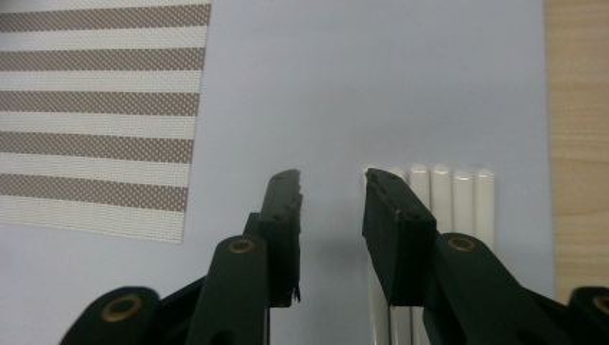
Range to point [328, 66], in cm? around 13.8 cm
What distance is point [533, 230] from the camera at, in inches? around 4.6 in
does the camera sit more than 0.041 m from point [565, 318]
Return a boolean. true
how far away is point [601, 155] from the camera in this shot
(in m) around 0.132 m
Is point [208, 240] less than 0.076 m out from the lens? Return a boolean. false
